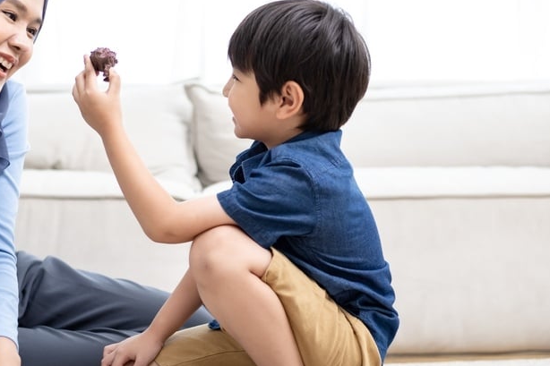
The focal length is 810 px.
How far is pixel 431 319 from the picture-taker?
6.14 feet

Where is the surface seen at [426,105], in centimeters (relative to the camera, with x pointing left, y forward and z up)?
(-45, 240, 23)

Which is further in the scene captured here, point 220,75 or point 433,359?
point 220,75

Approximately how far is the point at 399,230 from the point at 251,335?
2.79 ft

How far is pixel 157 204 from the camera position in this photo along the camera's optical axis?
1.11m

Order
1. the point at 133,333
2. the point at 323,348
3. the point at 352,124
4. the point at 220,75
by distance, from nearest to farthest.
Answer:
the point at 323,348, the point at 133,333, the point at 352,124, the point at 220,75

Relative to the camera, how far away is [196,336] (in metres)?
1.26

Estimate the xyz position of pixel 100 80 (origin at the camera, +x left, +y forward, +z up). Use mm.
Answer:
(253, 1162, 148)

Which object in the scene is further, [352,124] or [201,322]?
[352,124]

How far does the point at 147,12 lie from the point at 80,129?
3.13ft

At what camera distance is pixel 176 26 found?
10.2 feet

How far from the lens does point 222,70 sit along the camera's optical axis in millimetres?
3101

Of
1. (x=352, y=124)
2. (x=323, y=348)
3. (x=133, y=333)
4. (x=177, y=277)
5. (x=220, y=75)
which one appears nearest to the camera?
(x=323, y=348)

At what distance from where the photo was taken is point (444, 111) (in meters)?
2.39

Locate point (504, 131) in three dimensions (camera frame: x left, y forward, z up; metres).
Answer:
(-0.66, 2.35, 0.15)

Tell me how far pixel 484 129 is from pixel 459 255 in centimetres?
59

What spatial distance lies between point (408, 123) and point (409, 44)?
893mm

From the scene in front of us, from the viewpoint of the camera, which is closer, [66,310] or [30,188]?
[66,310]

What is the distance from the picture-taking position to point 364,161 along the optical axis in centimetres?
235

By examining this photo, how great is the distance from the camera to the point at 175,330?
128cm

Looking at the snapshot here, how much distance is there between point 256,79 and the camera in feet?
3.95

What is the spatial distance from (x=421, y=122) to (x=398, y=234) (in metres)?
0.58

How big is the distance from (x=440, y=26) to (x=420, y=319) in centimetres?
164
